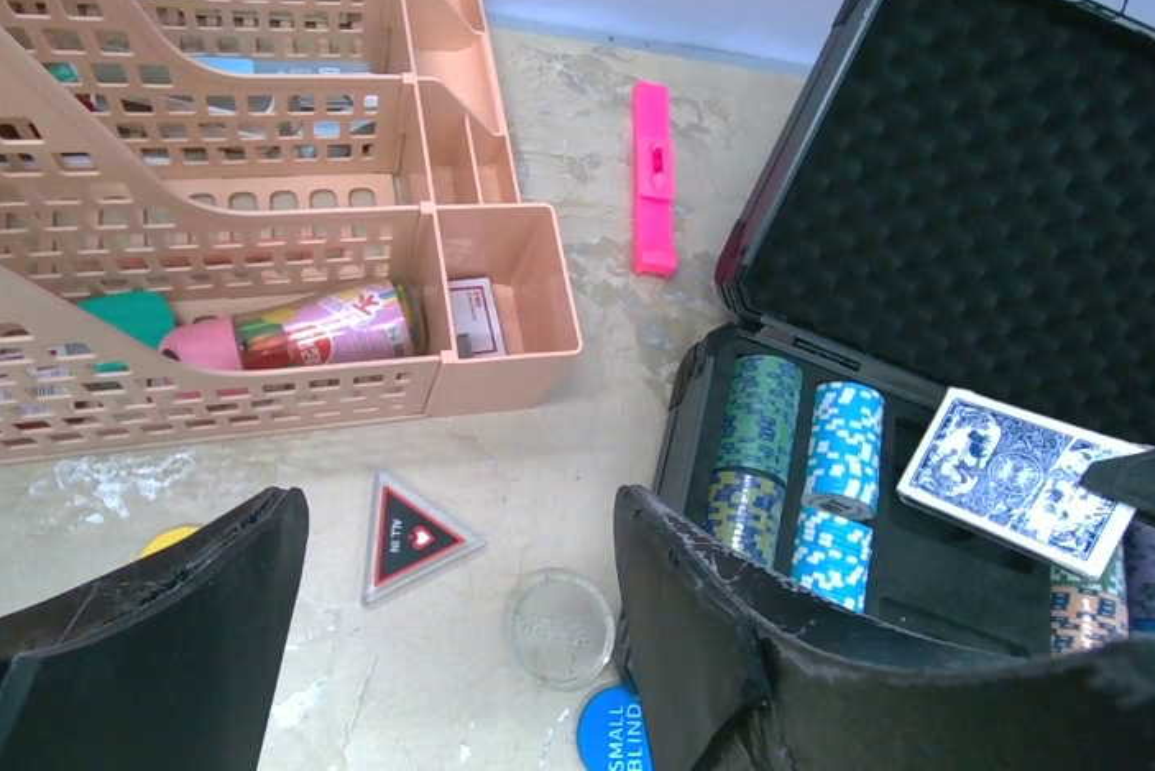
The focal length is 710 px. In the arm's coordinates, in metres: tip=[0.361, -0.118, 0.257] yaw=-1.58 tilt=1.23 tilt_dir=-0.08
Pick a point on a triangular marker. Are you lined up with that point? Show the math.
Triangular marker: at (419, 540)
Spot straight below the gripper: (385, 606)
Offset right in the picture: about 0.015 m
Offset up in the picture: about 0.033 m
Picture right, in the arm's axes = (cos(yaw), sin(yaw)) = (cos(-1.58), sin(-1.58)) = (-0.009, -1.000)
Picture up, in the arm's axes = (-sin(yaw), cos(yaw)) = (1.000, -0.009)
Move = offset right * picture right + offset up * picture up = 0.015 * (-0.009, -1.000) + 0.033 * (1.000, -0.009) = (0.033, -0.015) m
Goal = tip + move = (0.361, -0.118) + (0.033, -0.015) = (0.394, -0.133) m
Distance to move = sqrt(0.033^2 + (-0.015)^2) = 0.036 m
Lined up (within 0.02 m)? 0.036 >= 0.02, so no
